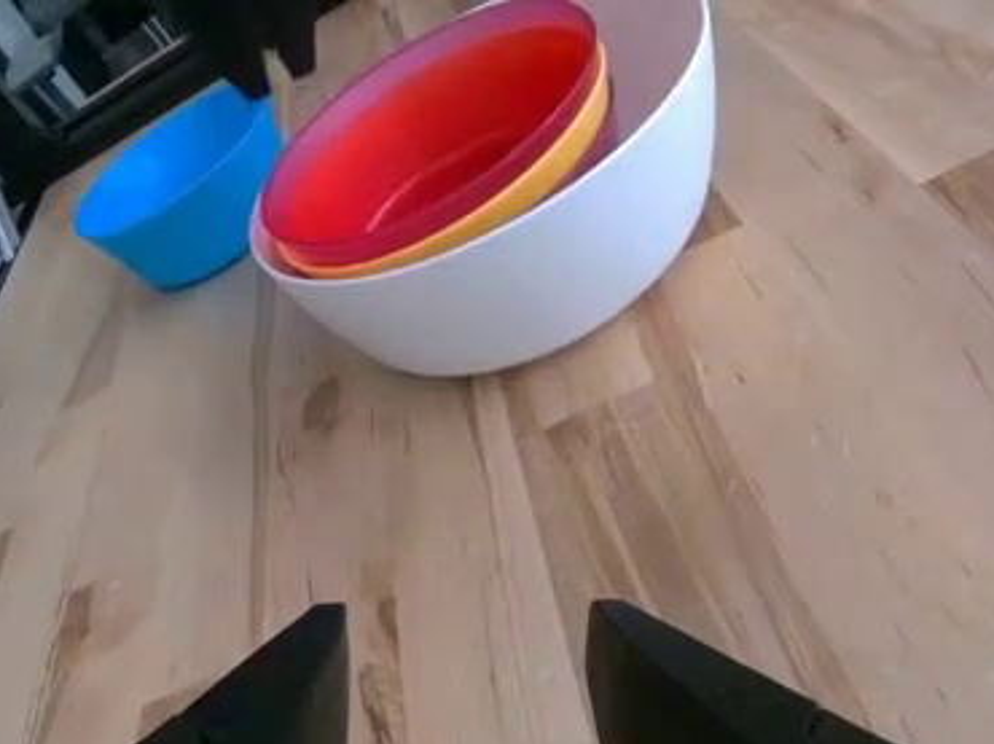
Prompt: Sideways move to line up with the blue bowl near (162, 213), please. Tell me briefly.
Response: Maybe 11.5 centimeters left.

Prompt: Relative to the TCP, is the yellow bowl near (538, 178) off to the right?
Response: Yes

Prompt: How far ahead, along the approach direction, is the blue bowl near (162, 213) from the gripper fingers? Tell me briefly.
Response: About 32.6 centimeters.

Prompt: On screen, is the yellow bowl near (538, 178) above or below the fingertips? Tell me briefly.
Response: The yellow bowl near (538, 178) appears above the fingertips in the shot.

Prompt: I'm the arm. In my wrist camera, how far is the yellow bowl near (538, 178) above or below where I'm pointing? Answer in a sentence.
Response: Nudge it 5.1 centimeters up.

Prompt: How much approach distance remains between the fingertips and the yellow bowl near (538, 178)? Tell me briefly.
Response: 15.5 centimeters ahead.

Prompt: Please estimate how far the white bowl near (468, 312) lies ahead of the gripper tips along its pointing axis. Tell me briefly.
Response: 16.1 centimeters along the approach axis.

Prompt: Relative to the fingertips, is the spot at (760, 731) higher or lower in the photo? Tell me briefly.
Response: In the photo, the spot at (760, 731) appears lower than the fingertips.

